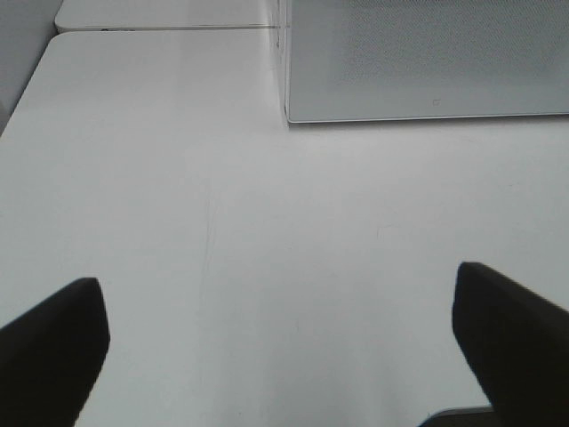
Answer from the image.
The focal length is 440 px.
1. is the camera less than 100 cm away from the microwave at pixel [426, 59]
yes
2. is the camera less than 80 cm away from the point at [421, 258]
yes
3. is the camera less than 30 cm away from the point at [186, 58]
no
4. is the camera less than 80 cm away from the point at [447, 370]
yes
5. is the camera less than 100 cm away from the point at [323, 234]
yes
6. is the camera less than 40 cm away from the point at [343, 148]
no
